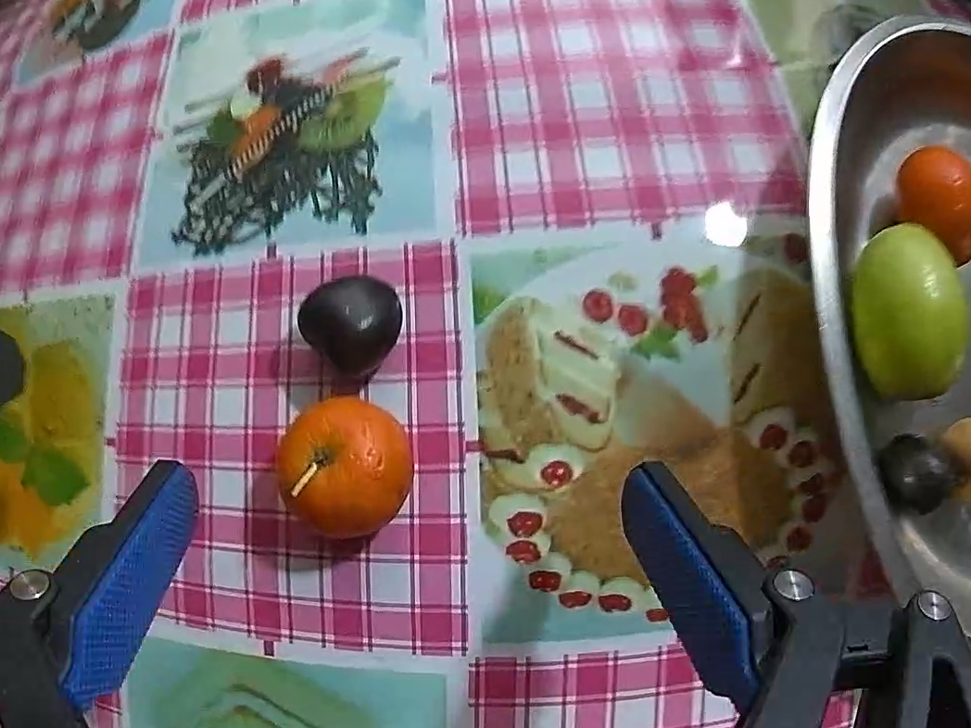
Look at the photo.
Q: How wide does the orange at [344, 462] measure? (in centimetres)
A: 3.5 centimetres
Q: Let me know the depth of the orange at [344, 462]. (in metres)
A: 0.133 metres
